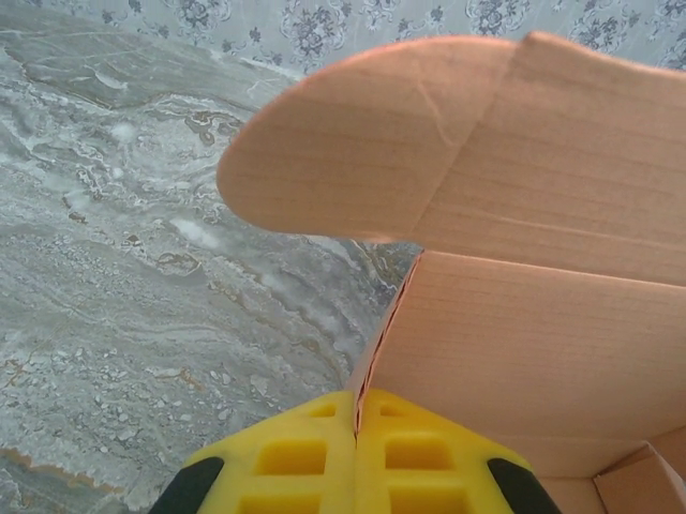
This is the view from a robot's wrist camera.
Please tell me the depth of the point at <214, 165> as seen from the camera. Answer in a sentence. Answer: The distance from the camera to the point at <214, 165> comes out to 29.8 centimeters.
Estimate how far the point at <247, 244> lies from the point at <63, 148> in the physical scene. Answer in a sentence. Answer: The actual distance between the point at <63, 148> and the point at <247, 244> is close to 14.0 centimeters.
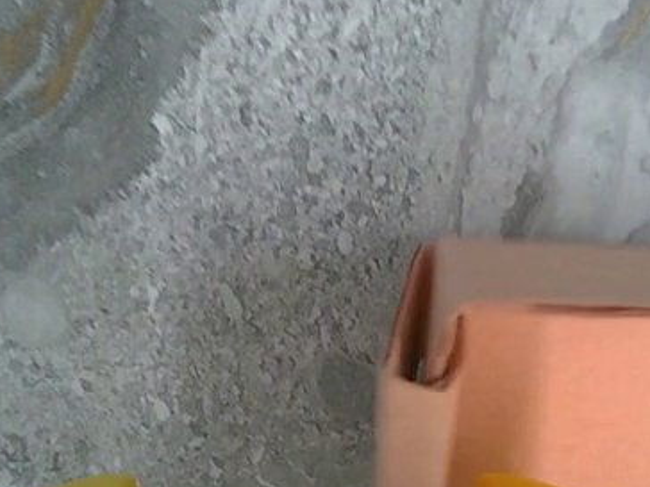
Please tell me the depth of the point at <418, 104> as seen from the camera. Answer in a sentence. Answer: The distance from the camera to the point at <418, 104> comes out to 10.1 centimeters.
Estimate how far the point at <418, 104> lies from the point at <558, 477> in the physical scene. Answer in a sentence. Answer: The actual distance between the point at <558, 477> and the point at <418, 104> is close to 5.9 centimeters.
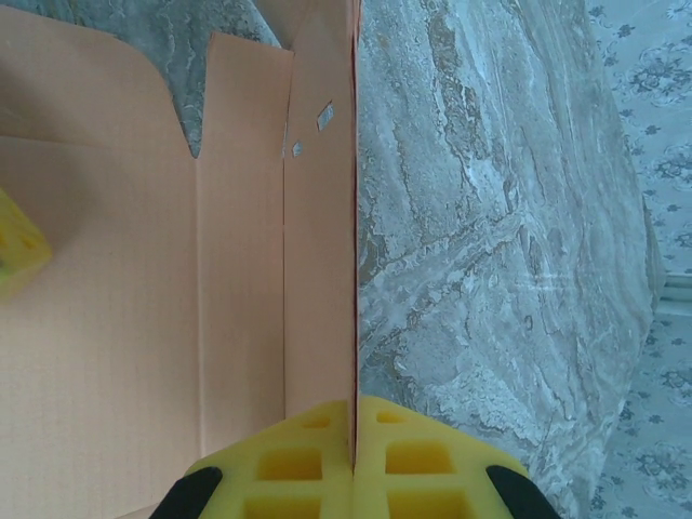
Please tell me the depth of the point at <38, 83> as seen from the camera. Answer in a sentence. Answer: The distance from the camera to the point at <38, 83> comes out to 14.1 centimeters.
Estimate how far the point at <662, 155> lies from the point at <517, 136> in the physical scene. Answer in a sentence. Answer: The actual distance between the point at <517, 136> and the point at <662, 155> is close to 27.3 centimeters.
